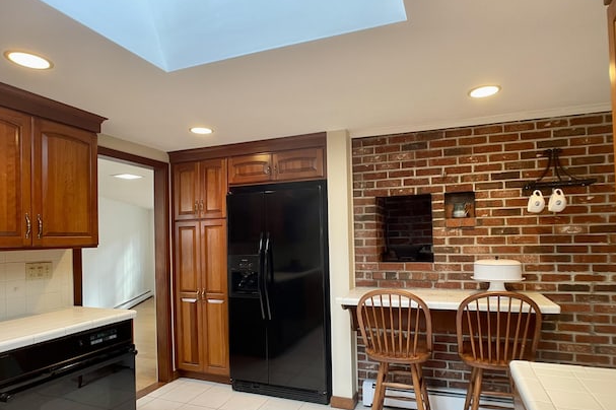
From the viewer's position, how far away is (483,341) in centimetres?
238

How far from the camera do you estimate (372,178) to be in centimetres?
295

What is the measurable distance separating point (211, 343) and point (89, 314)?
125 cm

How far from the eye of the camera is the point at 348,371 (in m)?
2.84

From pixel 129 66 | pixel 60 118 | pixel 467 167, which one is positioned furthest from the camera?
pixel 467 167

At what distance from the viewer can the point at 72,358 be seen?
198 cm

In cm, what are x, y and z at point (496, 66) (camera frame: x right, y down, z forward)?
(88, -65, 180)

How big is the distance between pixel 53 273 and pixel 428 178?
2.65 meters

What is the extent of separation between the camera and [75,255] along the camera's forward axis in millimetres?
2696

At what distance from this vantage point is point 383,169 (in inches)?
115

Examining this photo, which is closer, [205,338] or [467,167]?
[467,167]

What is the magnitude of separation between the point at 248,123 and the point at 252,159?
59 cm

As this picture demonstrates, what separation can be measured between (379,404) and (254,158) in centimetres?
202

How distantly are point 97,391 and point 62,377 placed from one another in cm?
26

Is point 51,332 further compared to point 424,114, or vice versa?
point 424,114

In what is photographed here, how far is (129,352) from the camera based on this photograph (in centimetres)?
228

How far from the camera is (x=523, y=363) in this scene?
56.4 inches

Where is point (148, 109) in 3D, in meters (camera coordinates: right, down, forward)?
(-0.95, -0.57, 2.29)

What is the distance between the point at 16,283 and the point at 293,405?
6.62 feet

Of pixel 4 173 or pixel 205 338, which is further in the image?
pixel 205 338

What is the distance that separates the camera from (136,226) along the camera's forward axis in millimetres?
7625

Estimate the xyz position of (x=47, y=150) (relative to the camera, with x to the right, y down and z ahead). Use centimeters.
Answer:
(-146, -31, 216)

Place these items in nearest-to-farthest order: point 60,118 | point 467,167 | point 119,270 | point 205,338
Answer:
point 60,118 < point 467,167 < point 205,338 < point 119,270
